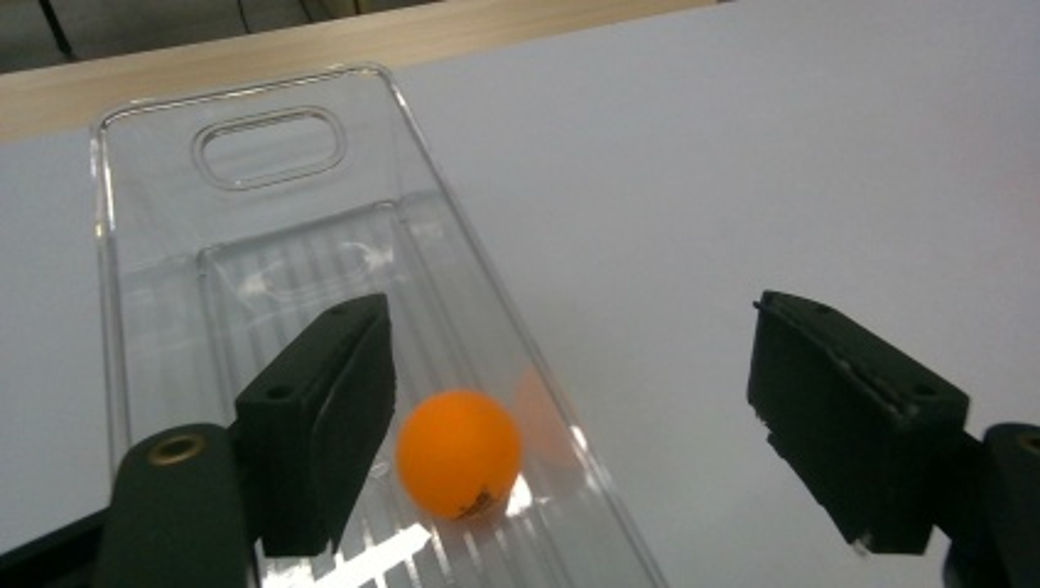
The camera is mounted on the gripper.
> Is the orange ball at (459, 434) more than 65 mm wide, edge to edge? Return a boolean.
false
